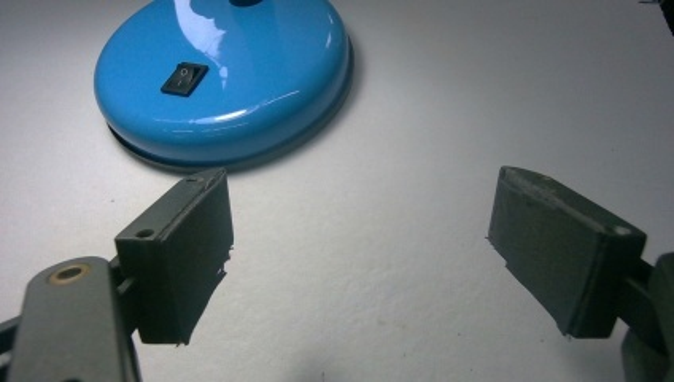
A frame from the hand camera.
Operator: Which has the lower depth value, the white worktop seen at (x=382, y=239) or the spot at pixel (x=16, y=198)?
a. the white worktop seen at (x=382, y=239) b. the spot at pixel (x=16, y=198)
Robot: a
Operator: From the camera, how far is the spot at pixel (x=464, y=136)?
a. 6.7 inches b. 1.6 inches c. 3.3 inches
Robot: a
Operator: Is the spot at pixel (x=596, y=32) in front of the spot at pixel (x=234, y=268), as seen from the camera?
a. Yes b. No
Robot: b
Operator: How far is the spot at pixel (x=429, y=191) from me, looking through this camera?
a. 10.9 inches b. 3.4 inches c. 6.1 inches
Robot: c
